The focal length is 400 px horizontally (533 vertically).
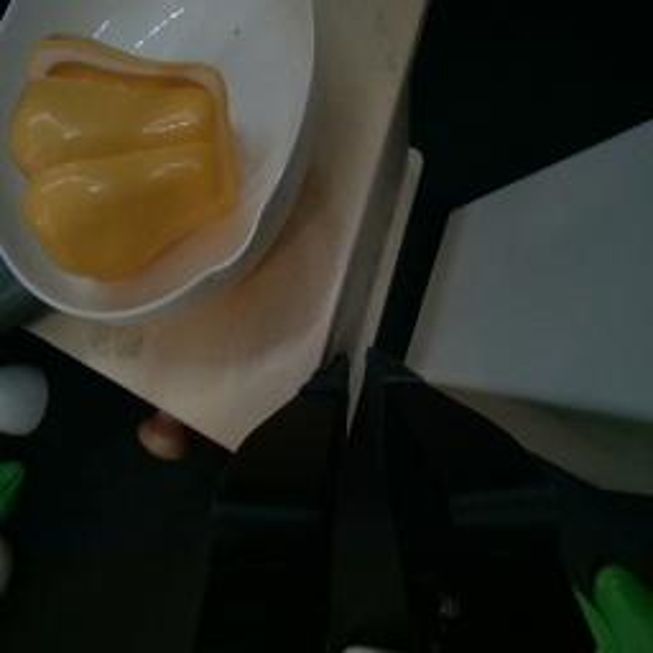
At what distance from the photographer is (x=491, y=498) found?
0.071 metres

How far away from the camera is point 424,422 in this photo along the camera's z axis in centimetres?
9.3

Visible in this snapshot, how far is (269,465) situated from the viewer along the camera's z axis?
79 millimetres

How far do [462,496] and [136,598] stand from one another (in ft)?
0.720

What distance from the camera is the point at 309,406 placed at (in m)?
0.104

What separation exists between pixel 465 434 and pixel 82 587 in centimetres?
24.7

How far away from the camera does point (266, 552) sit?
0.229 ft

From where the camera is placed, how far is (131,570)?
0.226 metres

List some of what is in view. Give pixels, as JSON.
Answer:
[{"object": "yellow pepper", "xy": [128, 167]}, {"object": "white block", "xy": [549, 281]}]

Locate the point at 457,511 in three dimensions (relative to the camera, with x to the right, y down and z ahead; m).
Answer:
(0.023, 0.024, 0.070)

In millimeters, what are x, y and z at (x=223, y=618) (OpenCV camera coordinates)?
(-17, 36, 65)

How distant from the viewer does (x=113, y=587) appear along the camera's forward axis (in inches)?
8.95

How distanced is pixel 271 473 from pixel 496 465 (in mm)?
43

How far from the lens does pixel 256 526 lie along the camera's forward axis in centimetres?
7.0
